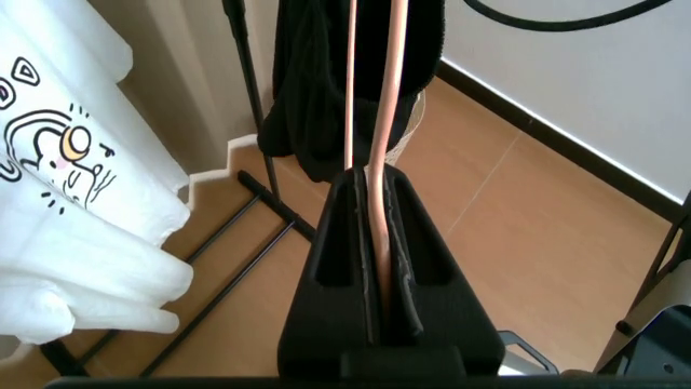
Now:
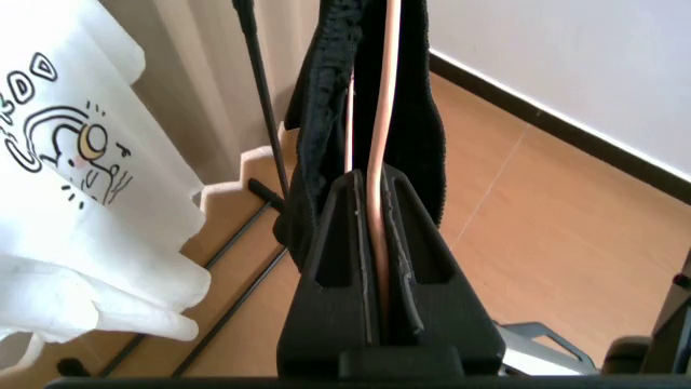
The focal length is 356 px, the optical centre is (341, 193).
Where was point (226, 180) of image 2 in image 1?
[213, 168]
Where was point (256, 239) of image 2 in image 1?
[242, 232]
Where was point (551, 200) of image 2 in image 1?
[535, 209]
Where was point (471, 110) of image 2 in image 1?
[465, 113]
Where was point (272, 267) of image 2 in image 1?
[258, 260]
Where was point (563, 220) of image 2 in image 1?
[545, 230]
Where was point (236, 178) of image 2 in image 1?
[224, 166]
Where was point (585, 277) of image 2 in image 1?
[562, 287]
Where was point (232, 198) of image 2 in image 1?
[220, 186]
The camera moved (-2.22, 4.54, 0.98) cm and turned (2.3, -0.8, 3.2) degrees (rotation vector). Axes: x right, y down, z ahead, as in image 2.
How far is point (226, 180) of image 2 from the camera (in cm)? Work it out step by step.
Match in image 1: (213, 168)
Lens distortion: small
With the camera's turn undone = (213, 168) rotated by (-2.3, 0.8, -3.2) degrees = (218, 189)
Disparity in y = 189 − 180 = 9 px, too small to triangulate
Estimated depth ≈ 128.6 cm
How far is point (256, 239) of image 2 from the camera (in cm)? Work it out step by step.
Match in image 1: (242, 232)
Lens distortion: small
With the camera's turn undone = (242, 232) rotated by (-2.3, 0.8, -3.2) degrees = (250, 252)
Disparity in y = 252 − 239 = 13 px
Pixels from centre = 252 − 193 = 59 px
Depth = (focal length × move down − pixels from centre × move ahead) ÷ disparity = (356 × 4.54 − 59 × 0.98) ÷ 13 = (1616.24 − 57.82) ÷ 13 = 1558.42 ÷ 13 = 119.9 cm
